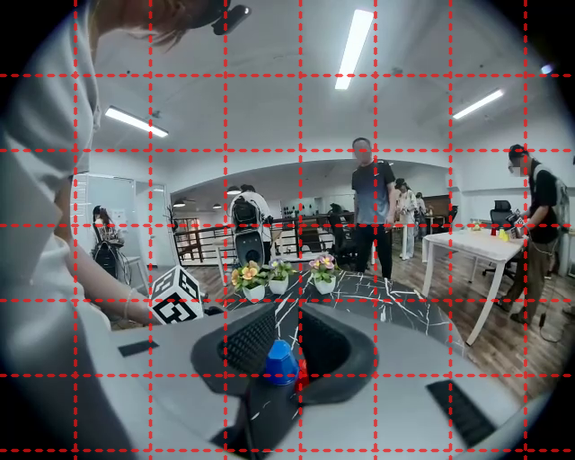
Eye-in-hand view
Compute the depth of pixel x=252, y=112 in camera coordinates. Its depth is about 2.15 meters.
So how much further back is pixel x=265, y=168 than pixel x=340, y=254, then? Roughly 0.35 meters.
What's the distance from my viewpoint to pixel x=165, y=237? Pixel x=165, y=237 sits about 2.83 meters away.
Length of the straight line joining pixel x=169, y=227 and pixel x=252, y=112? Close to 3.32 meters.
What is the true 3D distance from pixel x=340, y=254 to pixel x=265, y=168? About 2.21 meters, straight-line.
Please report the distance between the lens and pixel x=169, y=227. About 2.83 meters.
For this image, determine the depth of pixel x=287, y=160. 2.51 meters from the camera.
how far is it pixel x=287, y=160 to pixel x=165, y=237 I get 3.52 meters.
